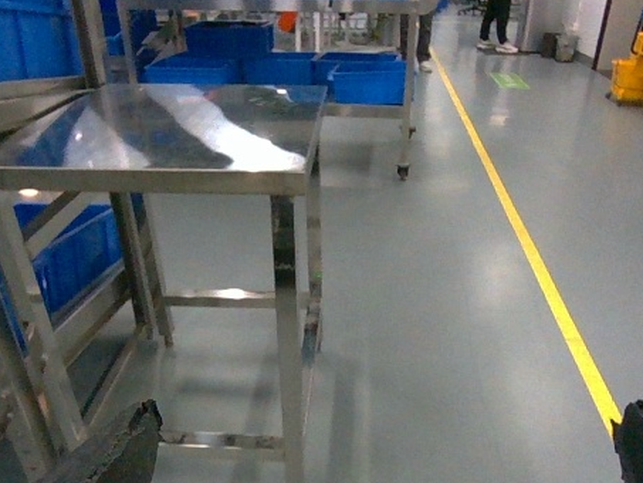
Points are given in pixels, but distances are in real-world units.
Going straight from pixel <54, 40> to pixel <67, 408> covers 83.4 cm.
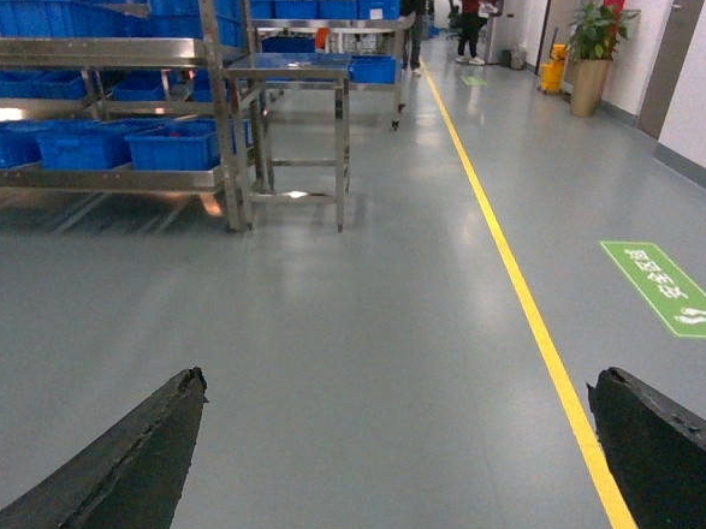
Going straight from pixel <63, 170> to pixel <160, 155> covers 45.8 cm.
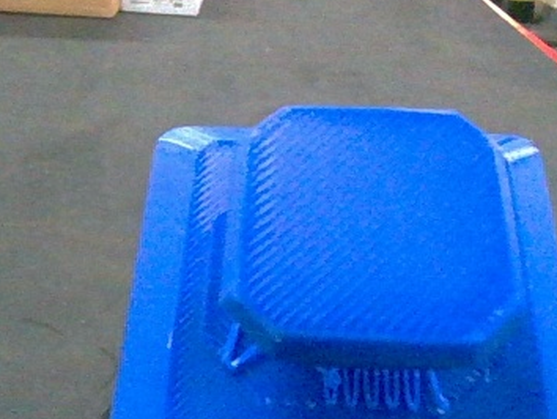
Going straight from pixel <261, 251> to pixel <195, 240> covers 1.2 cm.
